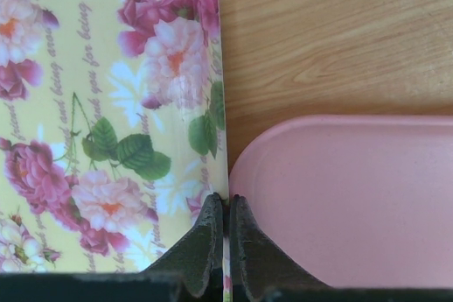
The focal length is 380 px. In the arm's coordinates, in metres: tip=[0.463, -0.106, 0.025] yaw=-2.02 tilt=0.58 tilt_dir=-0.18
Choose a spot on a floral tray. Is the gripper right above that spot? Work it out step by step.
Floral tray: at (73, 77)
Where the gripper would land: (230, 197)
Gap right in the image ≈ -0.062 m
Gap up in the image ≈ 0.047 m
Image right, in the arm's axes = (cos(yaw), sin(yaw)) = (cos(-2.02), sin(-2.02)) = (-0.434, -0.901)
Image up, in the arm's axes = (-sin(yaw), cos(yaw)) = (0.901, -0.434)
Move = gap right × image right + gap up × image up = -0.062 × (-0.434, -0.901) + 0.047 × (0.901, -0.434) = (0.069, 0.035) m
Target = tip + move = (0.463, -0.106) + (0.069, 0.035) = (0.532, -0.071) m
Length of the move = √(0.069² + 0.035²) = 0.077 m
Lined up (within 0.02 m)? 0.077 ≥ 0.02, so no
